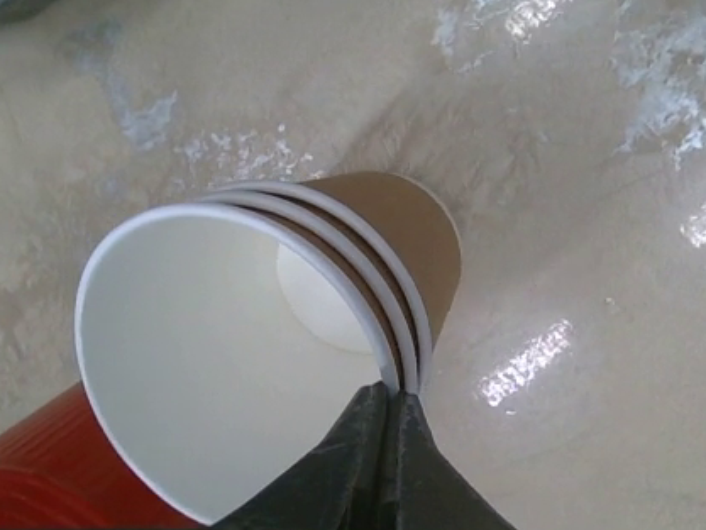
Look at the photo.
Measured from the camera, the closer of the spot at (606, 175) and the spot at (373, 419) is the spot at (373, 419).
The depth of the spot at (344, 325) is 0.21m.
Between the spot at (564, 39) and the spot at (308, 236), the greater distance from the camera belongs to the spot at (564, 39).
